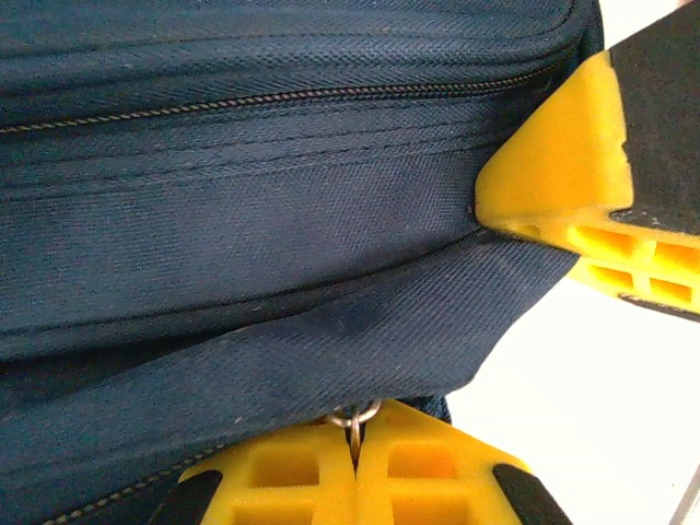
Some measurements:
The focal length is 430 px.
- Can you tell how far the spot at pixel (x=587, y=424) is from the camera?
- 19.4 cm
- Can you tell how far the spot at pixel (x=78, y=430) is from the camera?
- 6.9 cm
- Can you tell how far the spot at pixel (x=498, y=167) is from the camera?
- 9.5 cm
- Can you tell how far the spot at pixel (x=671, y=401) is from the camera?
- 21.2 cm
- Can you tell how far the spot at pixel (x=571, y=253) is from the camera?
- 8.8 cm
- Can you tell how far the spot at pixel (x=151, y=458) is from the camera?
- 6.9 cm
